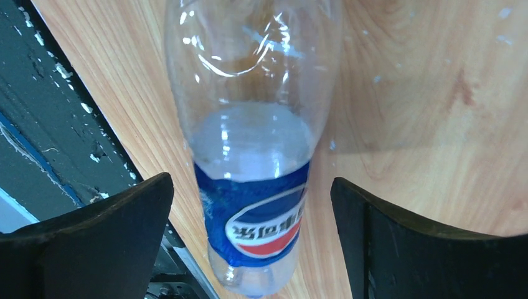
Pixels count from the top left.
In 3D, how far are the fingertips from the bottle at (249,156)?
Options: 1.9 cm | 3.3 cm | 1.0 cm | 5.9 cm
-> 3.3 cm
